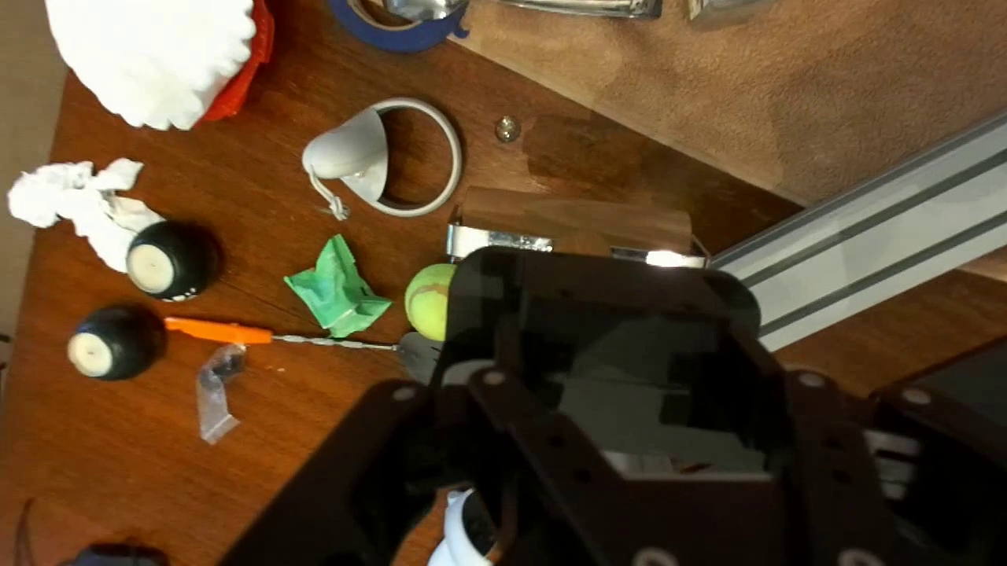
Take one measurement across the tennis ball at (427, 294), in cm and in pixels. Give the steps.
Actual size ~ 5.6 cm
Endpoints: (421, 334), (432, 264)
Size in pixels = sqrt((432 - 421)**2 + (334 - 264)**2) = 71 px
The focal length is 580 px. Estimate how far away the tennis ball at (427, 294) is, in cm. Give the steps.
Depth = focal length * actual size / size in pixels = 580 * 5.6 / 71 = 45.7 cm
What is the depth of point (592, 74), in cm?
44.3
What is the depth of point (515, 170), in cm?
47.2
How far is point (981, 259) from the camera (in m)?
0.427
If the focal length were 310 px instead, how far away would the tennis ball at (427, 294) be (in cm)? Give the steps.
Depth = focal length * actual size / size in pixels = 310 * 5.6 / 71 = 24.5 cm
